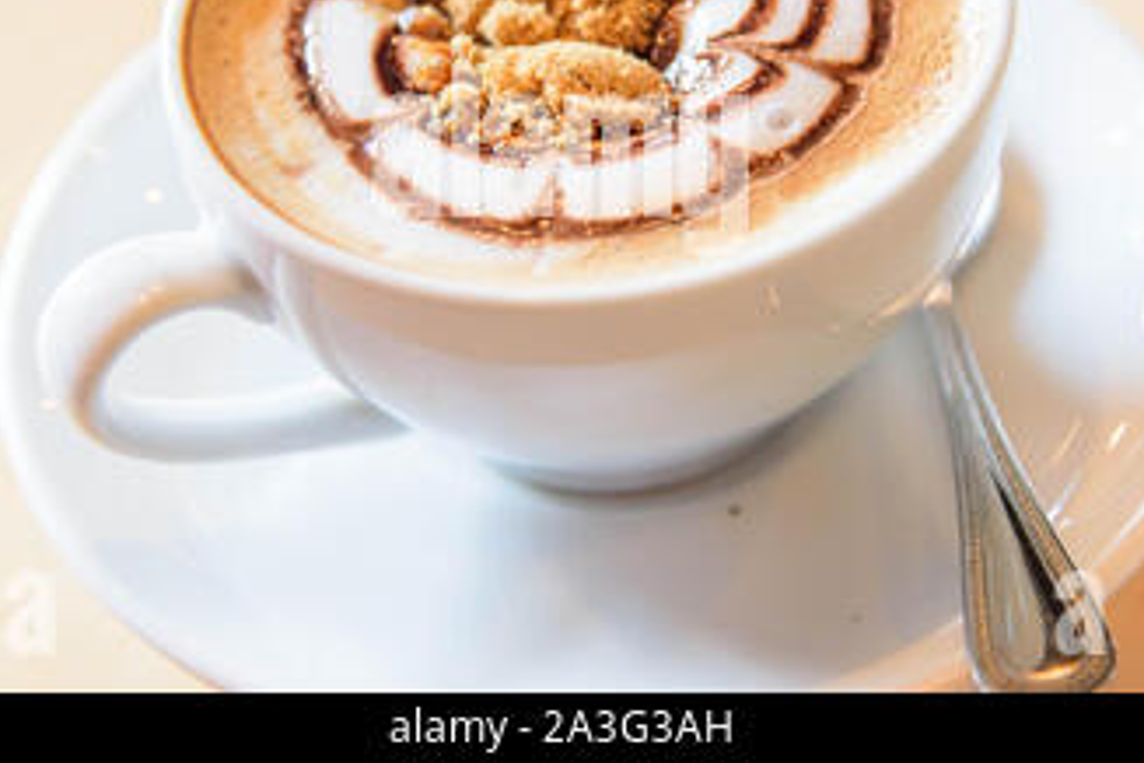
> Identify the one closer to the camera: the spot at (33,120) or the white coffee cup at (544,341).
white coffee cup at (544,341)
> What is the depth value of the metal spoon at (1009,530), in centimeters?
31.3
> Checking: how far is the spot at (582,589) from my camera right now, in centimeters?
32.5
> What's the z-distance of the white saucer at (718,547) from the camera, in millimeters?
327
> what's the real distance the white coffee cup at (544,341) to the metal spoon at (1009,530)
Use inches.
2.5
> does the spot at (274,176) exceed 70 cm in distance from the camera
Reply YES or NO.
NO
